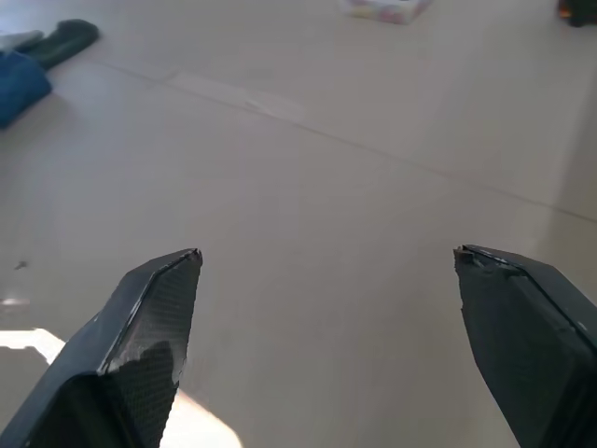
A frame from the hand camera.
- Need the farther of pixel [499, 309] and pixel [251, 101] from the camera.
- Pixel [251, 101].
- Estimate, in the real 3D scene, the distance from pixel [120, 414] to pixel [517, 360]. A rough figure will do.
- 7 cm.
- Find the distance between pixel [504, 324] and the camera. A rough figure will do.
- 7 cm.
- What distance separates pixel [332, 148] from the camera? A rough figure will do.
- 29 cm.
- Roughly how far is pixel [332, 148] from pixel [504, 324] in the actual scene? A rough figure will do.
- 23 cm.
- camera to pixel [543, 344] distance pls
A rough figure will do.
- 6 cm.
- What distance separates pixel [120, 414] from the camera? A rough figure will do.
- 6 cm.
